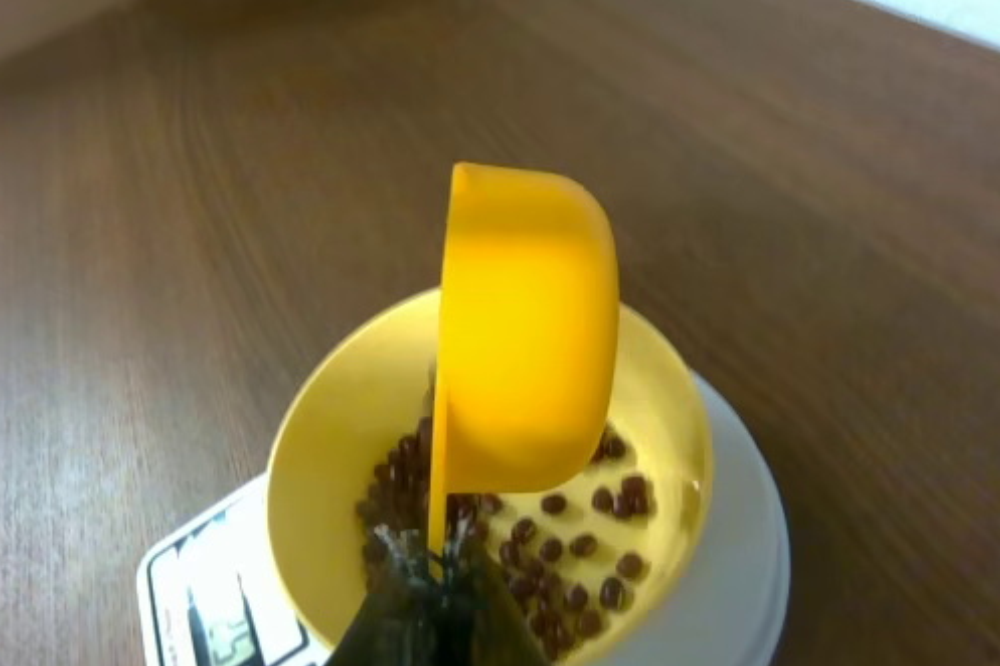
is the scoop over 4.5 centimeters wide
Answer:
no
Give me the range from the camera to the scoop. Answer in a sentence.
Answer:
The scoop is at a depth of 10.1 centimeters.
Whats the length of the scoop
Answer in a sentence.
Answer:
Judging from the image, the scoop is about 5.6 centimeters long.
